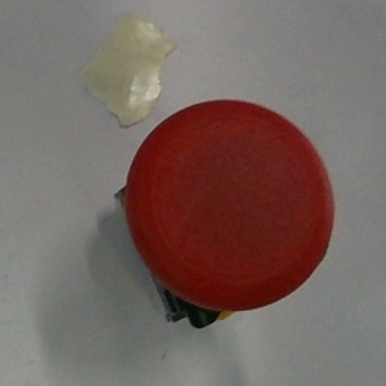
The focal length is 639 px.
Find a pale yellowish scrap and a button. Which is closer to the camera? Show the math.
Pale yellowish scrap: pixel (129, 69), depth ~ 19.2 cm
Button: pixel (230, 204), depth ~ 10.8 cm
Depths: 10.8 < 19.2
Closer to the camera: button
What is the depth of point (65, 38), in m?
0.193
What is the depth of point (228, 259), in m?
0.106
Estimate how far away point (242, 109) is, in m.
0.115
